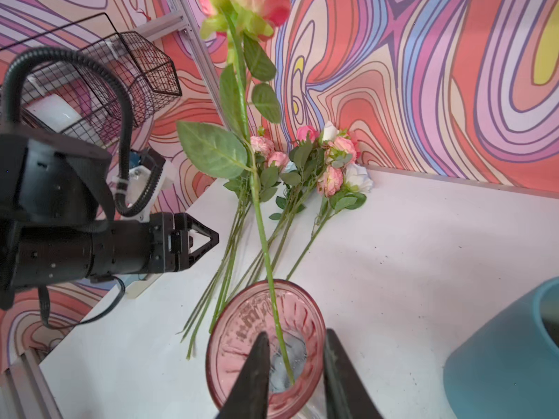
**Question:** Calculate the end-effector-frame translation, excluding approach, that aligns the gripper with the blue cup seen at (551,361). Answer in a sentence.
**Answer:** In the plane normal to the approach direction, the tool must move to align with the blue cup seen at (551,361) by 0.153 m right and 0.051 m down.

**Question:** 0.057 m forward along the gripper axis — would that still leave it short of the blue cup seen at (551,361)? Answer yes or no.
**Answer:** No

